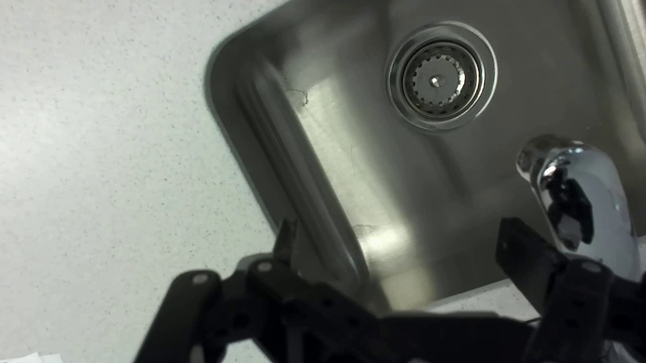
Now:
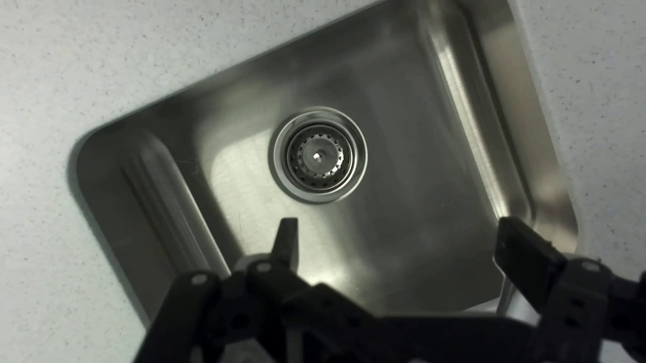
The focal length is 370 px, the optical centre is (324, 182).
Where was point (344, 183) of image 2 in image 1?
[469, 108]
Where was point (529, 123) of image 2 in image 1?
out of view
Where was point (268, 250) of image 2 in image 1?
[382, 185]
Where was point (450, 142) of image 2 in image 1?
[604, 51]
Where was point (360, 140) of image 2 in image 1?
[489, 57]
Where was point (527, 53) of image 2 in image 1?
out of view
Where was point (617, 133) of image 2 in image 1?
out of view
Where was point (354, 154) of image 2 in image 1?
[481, 73]
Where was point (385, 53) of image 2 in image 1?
out of view
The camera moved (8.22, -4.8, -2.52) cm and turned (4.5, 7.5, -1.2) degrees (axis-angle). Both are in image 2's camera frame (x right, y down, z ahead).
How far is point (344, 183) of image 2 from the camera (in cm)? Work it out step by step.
Match in image 1: (469, 108)
Lens distortion: small
With the camera's turn undone = (469, 108) rotated by (-4.5, -7.5, 1.2) degrees = (415, 143)
Disparity in x = 415 - 344 = 71 px
Pixels from centre = 415 - 324 = 91 px
Depth = (focal length * move right - pixels from centre * move ahead) / disparity = (370 * 8.22 - 91 * (-2.52)) / 71 = (3041.4 - (-229.32)) / 71 = 3270.72 / 71 = 46.1 cm
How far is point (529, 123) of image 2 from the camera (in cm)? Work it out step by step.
Match in image 1: out of view, so can't triangulate
Depth: about 32.9 cm
